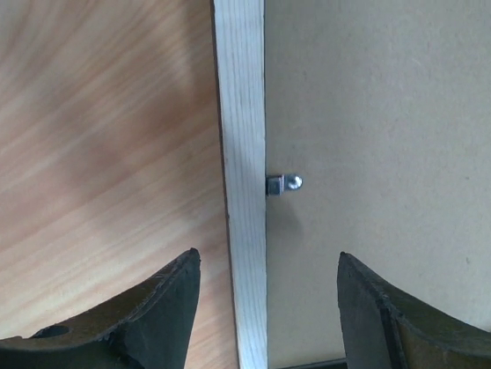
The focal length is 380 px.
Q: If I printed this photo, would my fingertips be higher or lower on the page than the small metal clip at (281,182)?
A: Lower.
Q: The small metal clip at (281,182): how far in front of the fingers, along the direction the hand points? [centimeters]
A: 4 centimeters forward.
